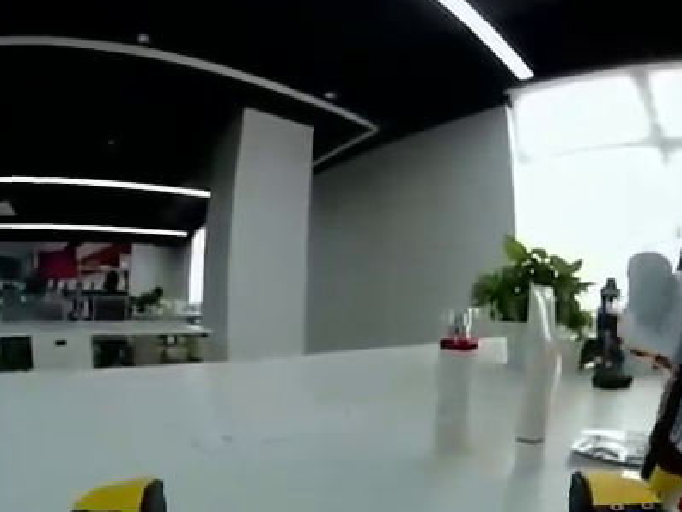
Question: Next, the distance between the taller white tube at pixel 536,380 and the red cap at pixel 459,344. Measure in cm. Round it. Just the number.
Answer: 10

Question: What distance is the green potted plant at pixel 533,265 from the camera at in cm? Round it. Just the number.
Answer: 92

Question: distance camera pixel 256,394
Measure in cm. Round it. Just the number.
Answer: 64

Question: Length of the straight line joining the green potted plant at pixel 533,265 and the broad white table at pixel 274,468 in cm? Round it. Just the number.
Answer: 87

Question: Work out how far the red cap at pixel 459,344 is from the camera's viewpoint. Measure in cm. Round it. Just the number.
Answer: 37

